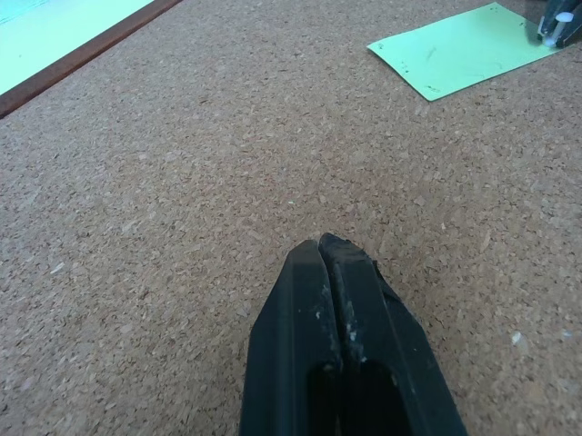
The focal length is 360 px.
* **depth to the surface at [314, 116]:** 14.6 cm
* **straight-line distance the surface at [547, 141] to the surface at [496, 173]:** 2.5 cm
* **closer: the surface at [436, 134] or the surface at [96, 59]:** The surface at [436, 134]
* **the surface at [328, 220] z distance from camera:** 11.3 cm
